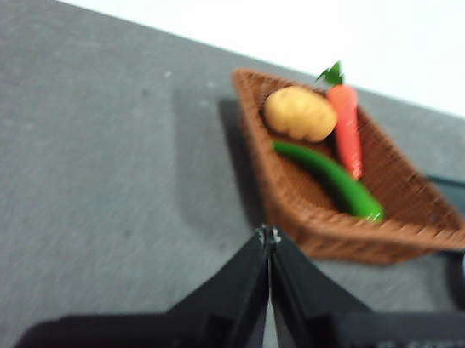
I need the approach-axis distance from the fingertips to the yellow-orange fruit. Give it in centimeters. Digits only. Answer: 33.1
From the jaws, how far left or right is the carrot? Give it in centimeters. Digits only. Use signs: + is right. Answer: 9.6
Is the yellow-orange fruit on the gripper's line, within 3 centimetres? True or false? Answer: False.
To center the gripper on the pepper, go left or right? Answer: right
